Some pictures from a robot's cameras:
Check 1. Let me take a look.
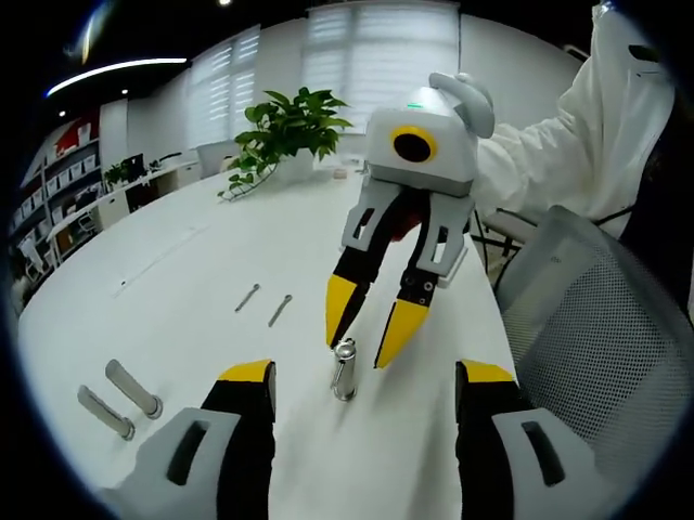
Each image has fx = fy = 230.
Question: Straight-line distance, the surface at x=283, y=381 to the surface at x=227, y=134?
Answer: 340.9 cm

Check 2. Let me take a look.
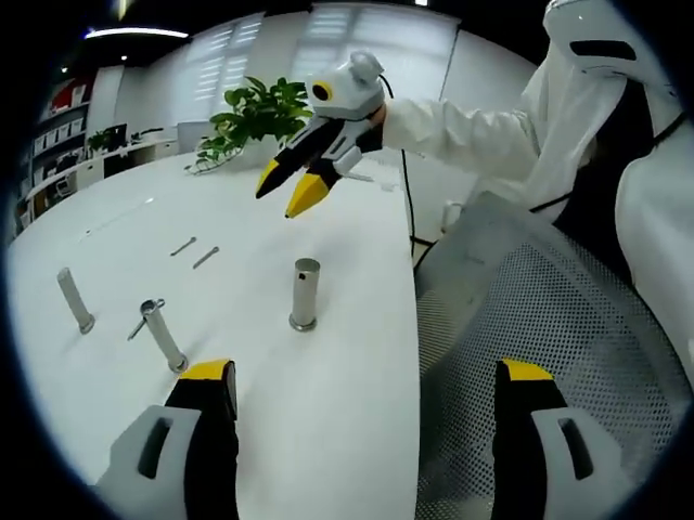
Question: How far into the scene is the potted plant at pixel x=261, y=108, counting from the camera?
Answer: 57.2 cm

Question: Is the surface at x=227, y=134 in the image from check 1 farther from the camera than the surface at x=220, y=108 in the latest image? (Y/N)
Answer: Y

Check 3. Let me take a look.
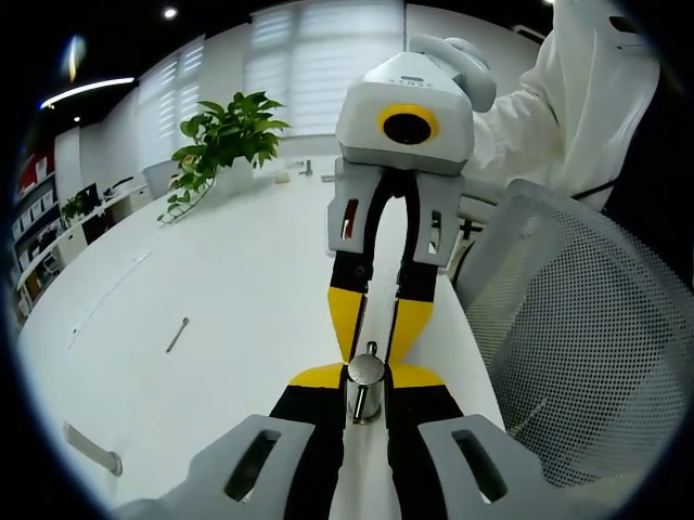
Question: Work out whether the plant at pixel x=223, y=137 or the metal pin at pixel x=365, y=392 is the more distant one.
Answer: the plant

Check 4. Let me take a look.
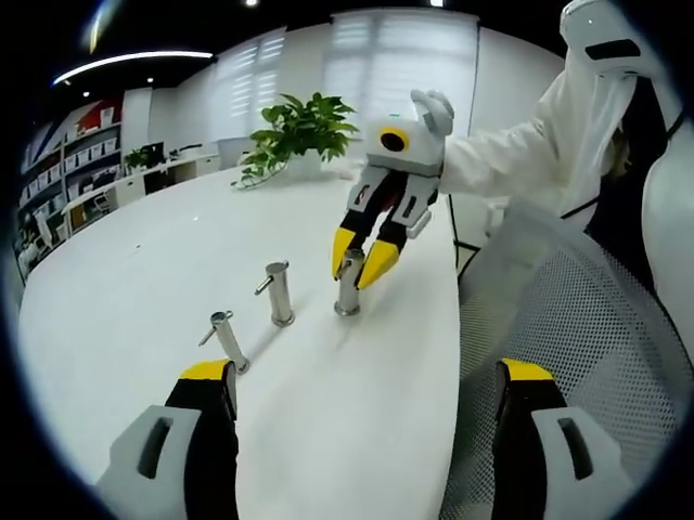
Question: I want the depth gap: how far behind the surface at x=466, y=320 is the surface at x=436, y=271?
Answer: 7.1 cm

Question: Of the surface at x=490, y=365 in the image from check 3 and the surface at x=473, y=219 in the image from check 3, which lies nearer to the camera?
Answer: the surface at x=490, y=365 in the image from check 3

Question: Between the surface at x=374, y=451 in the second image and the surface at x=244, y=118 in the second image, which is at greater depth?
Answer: the surface at x=244, y=118 in the second image

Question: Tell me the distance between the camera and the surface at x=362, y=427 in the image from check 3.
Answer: 13.5 cm

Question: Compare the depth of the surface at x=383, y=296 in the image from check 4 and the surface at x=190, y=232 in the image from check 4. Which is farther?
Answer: the surface at x=190, y=232 in the image from check 4

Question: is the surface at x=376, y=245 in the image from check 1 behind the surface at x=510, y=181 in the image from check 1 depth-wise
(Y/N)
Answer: N

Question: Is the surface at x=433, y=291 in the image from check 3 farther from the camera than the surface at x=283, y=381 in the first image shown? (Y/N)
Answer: N

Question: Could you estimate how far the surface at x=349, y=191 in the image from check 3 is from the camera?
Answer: 13.8 cm

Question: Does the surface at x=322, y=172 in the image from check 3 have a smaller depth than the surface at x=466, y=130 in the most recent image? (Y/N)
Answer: Y

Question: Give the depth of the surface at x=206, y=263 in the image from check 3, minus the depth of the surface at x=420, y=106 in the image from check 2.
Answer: 7.6 cm

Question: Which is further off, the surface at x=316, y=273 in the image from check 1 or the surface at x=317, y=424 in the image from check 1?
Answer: the surface at x=316, y=273 in the image from check 1

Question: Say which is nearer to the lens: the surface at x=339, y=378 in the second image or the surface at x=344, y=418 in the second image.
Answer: the surface at x=344, y=418 in the second image

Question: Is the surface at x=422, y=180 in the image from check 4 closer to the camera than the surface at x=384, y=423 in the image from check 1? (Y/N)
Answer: N

